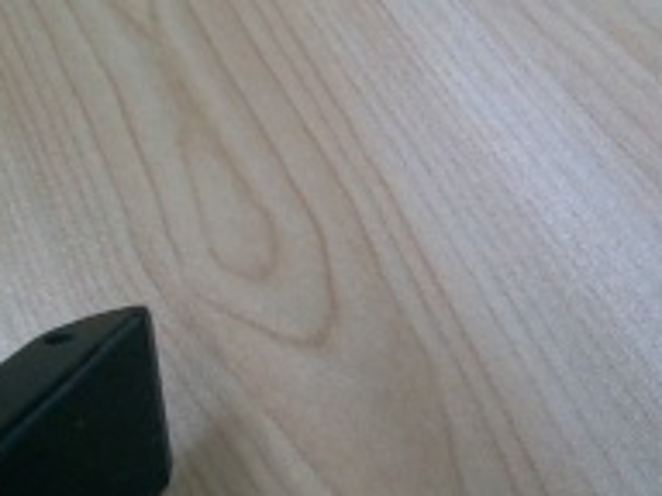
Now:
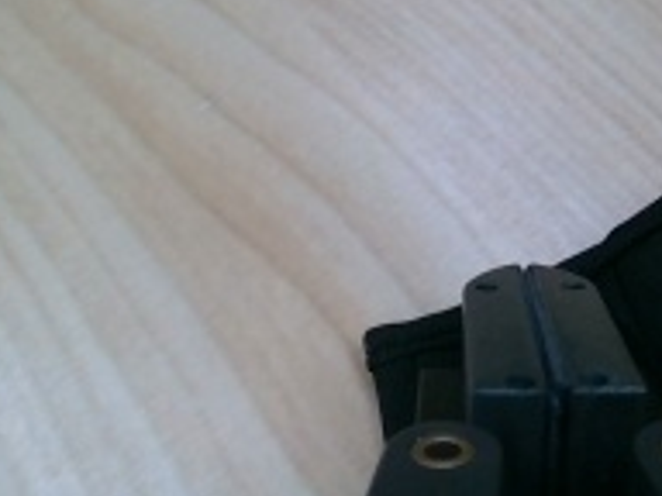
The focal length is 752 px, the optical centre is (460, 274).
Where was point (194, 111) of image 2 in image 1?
out of view
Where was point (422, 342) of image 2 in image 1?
out of view
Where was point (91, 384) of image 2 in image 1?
out of view
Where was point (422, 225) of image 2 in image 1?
out of view
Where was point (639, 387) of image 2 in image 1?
on the gripper
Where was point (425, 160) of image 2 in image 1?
out of view
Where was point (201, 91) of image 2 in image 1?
out of view
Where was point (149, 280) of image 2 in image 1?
out of view
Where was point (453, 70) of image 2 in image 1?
out of view
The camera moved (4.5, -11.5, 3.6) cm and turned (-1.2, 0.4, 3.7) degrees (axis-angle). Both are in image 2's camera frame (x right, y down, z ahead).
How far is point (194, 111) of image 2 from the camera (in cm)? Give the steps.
Same point in image 1: out of view, so can't triangulate
Depth by eye ~ 14.1 cm
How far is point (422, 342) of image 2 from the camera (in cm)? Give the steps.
Same point in image 1: out of view, so can't triangulate
Depth by eye ~ 10.1 cm
